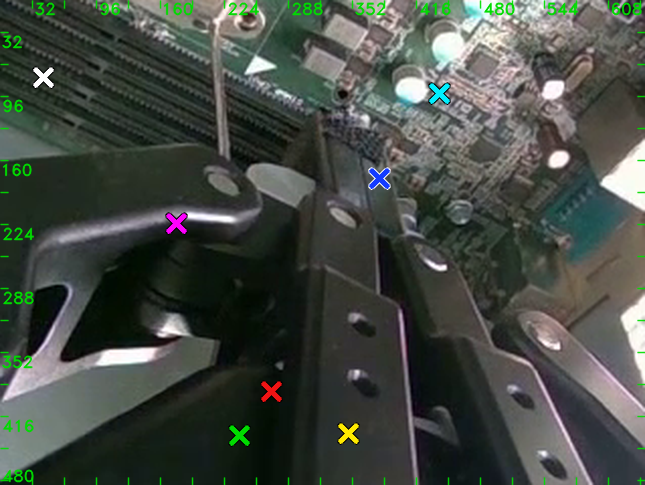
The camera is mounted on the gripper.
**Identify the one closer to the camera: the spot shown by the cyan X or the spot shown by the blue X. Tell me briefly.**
Going with the spot shown by the blue X.

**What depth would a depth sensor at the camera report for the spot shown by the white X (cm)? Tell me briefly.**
About 21.2 centimetres.

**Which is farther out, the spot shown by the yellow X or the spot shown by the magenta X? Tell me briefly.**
Looks like the spot shown by the magenta X.

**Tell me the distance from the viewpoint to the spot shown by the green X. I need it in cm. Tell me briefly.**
The camera is 7.9 centimetres from the spot shown by the green X.

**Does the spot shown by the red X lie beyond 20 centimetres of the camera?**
no

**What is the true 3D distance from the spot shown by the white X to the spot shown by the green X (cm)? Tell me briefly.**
Close to 16.2 centimetres.

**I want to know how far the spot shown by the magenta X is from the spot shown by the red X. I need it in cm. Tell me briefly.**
About 2.7 centimetres, straight-line.

